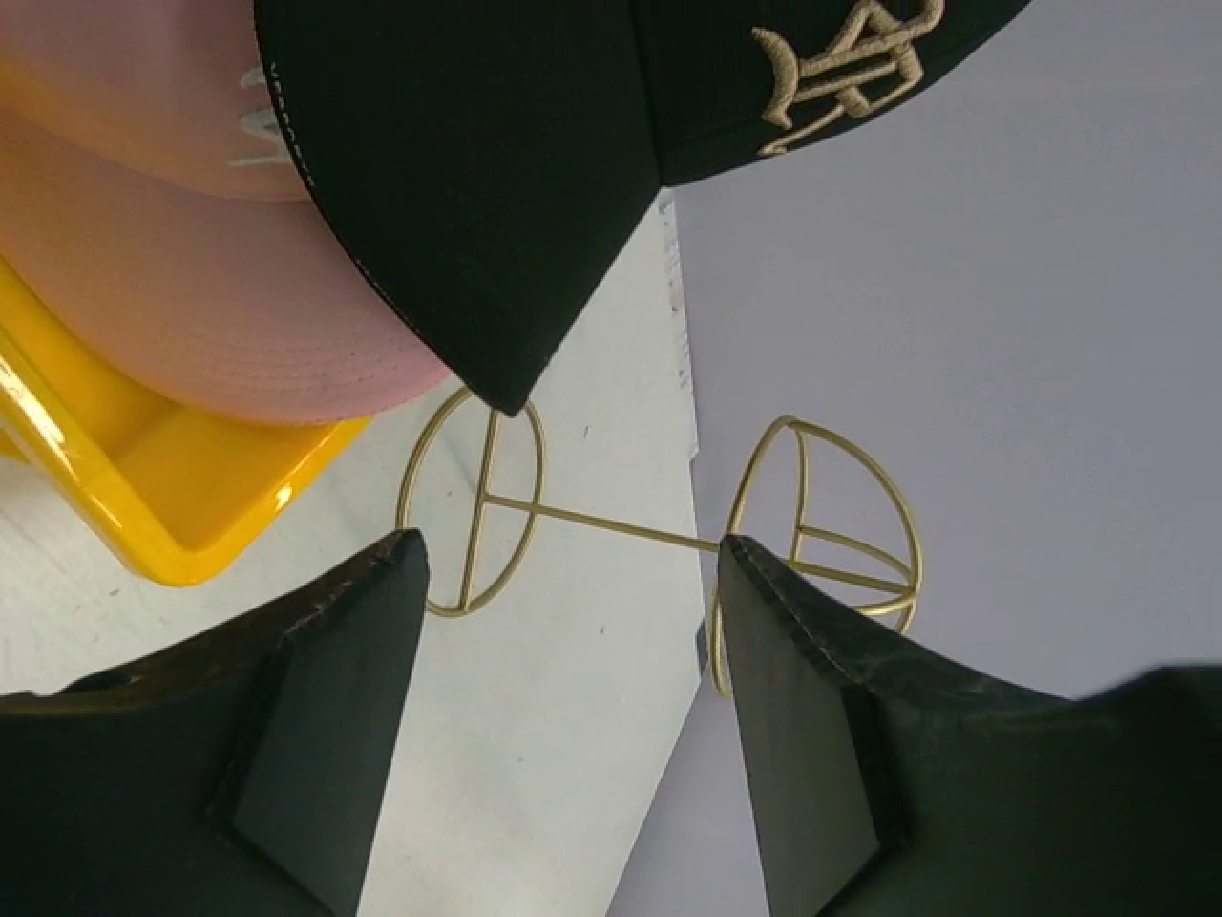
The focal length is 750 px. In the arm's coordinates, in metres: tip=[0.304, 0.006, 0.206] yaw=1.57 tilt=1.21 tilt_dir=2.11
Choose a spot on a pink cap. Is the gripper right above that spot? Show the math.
Pink cap: at (212, 287)
Spot straight below the gripper: (6, 425)
Error right in the picture ≈ 0.035 m
Error up in the picture ≈ 0.039 m
Picture right, in the arm's axes = (cos(yaw), sin(yaw)) = (cos(1.57), sin(1.57)) = (0.001, 1.000)
Picture up, in the arm's axes = (-sin(yaw), cos(yaw)) = (-1.000, 0.001)
Move = error right * picture right + error up * picture up = 0.035 * (0.001, 1.000) + 0.039 * (-1.000, 0.001) = (-0.039, 0.035) m
Target = tip + move = (0.304, 0.006) + (-0.039, 0.035) = (0.265, 0.041) m
Length of the move = sqrt((-0.039)^2 + 0.035^2) = 0.052 m
Lined up (within 0.02 m)? 0.052 >= 0.02, so no
